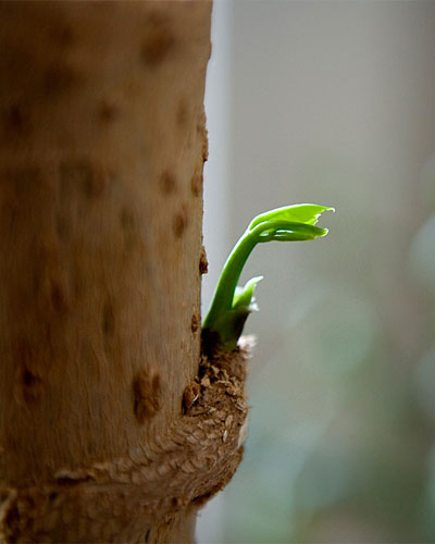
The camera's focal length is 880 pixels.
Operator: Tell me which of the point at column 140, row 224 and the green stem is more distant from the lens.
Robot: The green stem.
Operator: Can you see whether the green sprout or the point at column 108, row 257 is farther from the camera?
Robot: The green sprout.
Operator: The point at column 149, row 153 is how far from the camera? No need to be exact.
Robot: 12 cm.
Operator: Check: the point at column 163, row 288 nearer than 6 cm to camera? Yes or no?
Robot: No.
